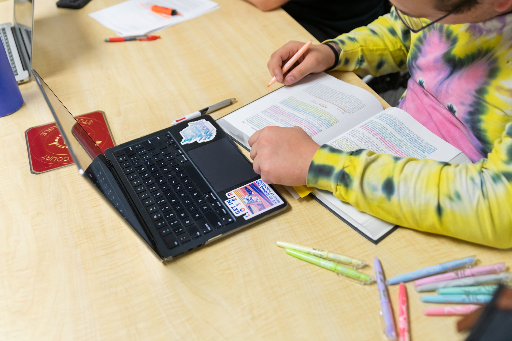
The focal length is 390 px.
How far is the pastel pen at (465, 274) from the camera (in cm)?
51.1
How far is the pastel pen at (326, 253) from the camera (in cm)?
55.1
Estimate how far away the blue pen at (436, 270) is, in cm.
52.1
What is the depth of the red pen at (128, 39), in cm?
107.8
